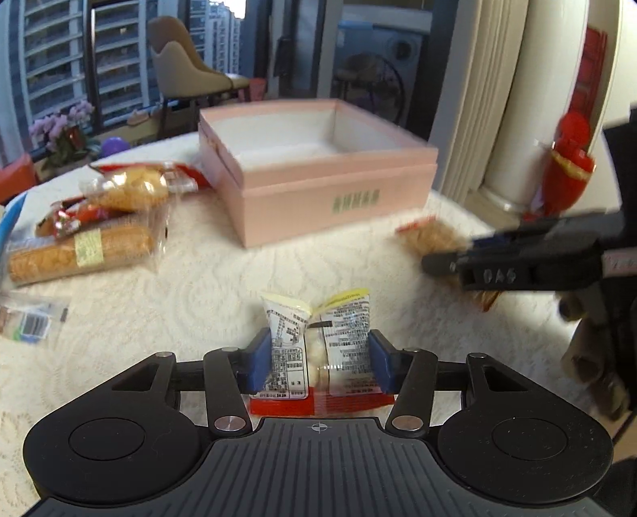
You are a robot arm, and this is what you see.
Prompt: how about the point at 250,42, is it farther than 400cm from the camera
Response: No

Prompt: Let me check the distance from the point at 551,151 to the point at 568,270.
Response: 155.3cm

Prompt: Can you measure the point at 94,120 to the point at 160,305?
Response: 208.1cm

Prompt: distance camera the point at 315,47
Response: 165.3cm

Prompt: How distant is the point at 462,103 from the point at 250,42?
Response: 199.3cm

